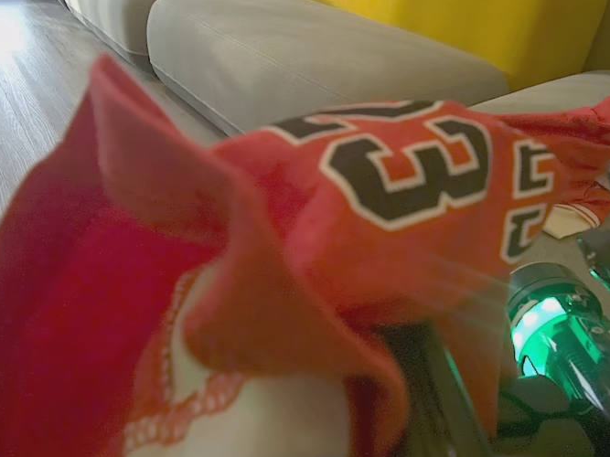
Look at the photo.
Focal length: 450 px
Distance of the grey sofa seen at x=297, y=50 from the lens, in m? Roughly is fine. The grey sofa seen at x=297, y=50 sits about 1.01m away.
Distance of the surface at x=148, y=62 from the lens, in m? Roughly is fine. The surface at x=148, y=62 sits about 1.69m away.
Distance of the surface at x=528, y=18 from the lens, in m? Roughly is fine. The surface at x=528, y=18 sits about 0.99m away.
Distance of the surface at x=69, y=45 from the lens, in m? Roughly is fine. The surface at x=69, y=45 sits about 2.04m away.
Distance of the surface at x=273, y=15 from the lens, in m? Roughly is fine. The surface at x=273, y=15 sits about 1.25m away.
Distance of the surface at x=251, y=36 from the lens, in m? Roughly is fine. The surface at x=251, y=36 sits about 1.11m away.
